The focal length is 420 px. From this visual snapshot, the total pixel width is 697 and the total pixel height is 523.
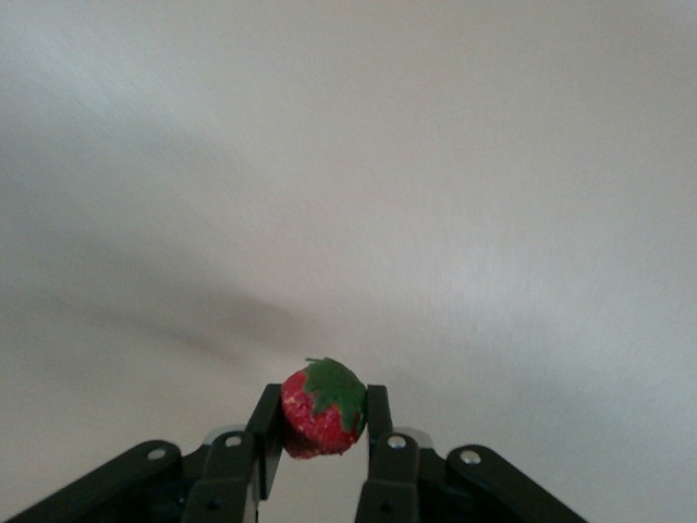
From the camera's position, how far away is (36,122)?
19.9 centimetres

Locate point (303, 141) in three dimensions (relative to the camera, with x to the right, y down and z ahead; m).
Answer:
(-0.024, -0.063, 0.212)

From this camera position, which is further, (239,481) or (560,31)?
(560,31)

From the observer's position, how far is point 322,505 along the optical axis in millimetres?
233

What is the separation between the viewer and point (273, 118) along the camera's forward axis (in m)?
0.209

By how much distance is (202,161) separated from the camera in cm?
20.8

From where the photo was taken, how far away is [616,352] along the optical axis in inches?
9.48

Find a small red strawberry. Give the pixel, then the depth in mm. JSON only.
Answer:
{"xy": [319, 412], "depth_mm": 134}

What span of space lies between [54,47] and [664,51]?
30.9 centimetres

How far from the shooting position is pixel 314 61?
209 millimetres

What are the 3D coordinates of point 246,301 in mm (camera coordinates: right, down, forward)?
(-54, 18, 217)

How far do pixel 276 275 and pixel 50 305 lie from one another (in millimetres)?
112

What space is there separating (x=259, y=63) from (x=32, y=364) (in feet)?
0.616

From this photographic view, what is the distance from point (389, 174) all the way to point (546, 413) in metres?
0.162

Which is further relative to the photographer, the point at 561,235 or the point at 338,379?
the point at 561,235

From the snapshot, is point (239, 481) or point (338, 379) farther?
point (338, 379)

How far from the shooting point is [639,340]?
24.1 cm

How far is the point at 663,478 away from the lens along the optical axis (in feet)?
0.829
